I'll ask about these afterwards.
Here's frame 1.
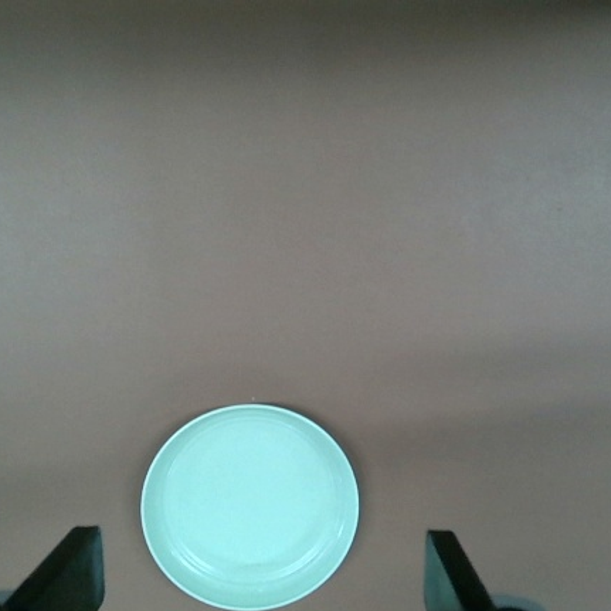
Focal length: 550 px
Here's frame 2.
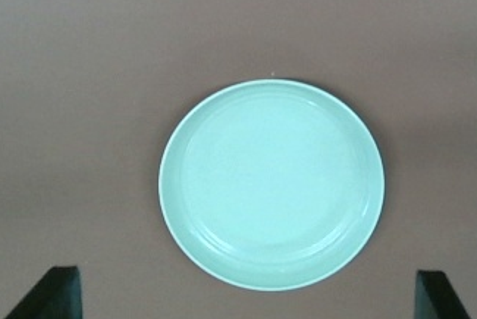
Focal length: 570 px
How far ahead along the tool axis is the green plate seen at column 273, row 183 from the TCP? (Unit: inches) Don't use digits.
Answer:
fourteen inches
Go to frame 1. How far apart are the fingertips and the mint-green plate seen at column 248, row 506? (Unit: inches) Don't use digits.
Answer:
fifteen inches
